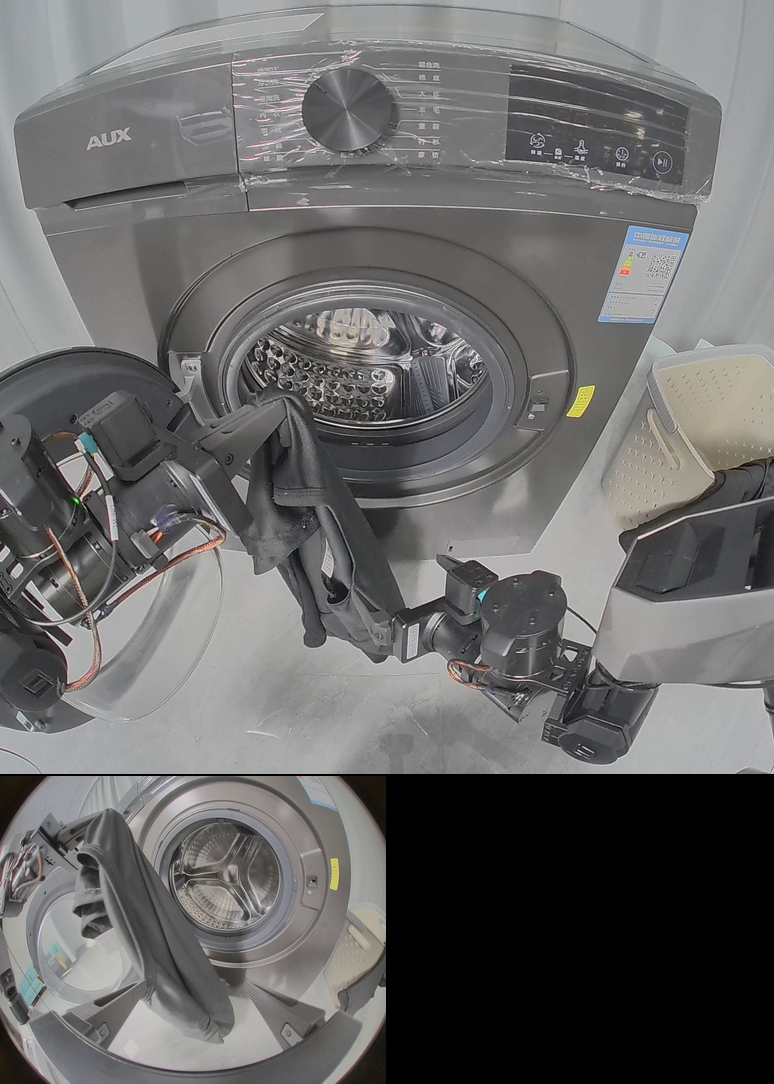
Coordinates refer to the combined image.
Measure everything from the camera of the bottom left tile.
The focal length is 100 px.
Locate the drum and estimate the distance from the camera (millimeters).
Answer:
(226, 880), 440 millimeters

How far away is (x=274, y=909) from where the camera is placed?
19.5 centimetres

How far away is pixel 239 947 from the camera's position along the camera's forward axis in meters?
0.25

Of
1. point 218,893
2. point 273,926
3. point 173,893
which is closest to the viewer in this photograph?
point 273,926

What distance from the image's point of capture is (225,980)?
1.171 ft

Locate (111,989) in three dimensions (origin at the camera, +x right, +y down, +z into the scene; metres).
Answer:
(-0.276, 0.201, 0.261)

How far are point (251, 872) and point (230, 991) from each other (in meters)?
0.52

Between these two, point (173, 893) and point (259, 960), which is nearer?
point (259, 960)

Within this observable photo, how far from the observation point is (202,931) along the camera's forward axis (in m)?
0.36

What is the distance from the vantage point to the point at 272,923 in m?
0.19

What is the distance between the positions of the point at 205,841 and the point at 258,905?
1.291 feet

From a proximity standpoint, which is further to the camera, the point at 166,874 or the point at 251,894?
the point at 251,894

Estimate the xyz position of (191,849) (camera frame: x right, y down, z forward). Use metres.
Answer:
(-0.009, -0.392, 0.429)

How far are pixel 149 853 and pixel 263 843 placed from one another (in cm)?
43.3

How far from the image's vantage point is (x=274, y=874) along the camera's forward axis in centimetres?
33.8

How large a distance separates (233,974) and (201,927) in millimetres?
192

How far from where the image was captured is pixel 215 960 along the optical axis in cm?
32.3

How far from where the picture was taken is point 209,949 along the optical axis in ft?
1.02
